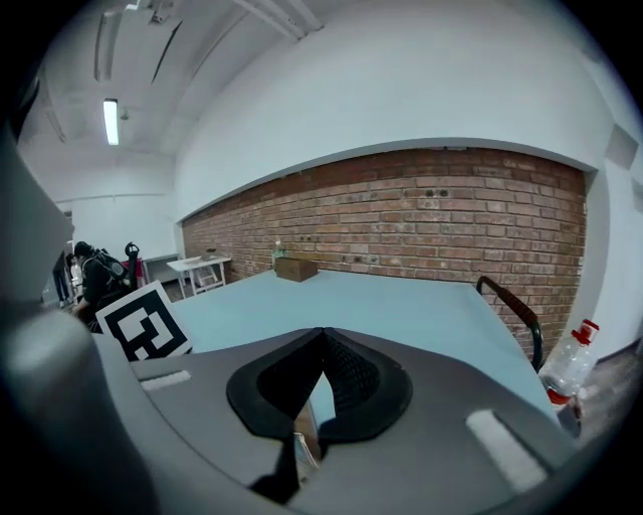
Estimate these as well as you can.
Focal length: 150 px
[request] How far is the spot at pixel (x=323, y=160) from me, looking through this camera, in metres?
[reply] 0.78 meters
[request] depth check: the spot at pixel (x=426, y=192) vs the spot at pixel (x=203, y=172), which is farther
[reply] the spot at pixel (x=203, y=172)
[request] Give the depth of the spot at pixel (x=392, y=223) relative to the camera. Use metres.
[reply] 0.75 meters
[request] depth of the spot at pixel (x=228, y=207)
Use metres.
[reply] 1.50 meters
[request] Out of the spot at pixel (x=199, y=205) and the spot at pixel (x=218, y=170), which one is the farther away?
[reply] the spot at pixel (x=199, y=205)
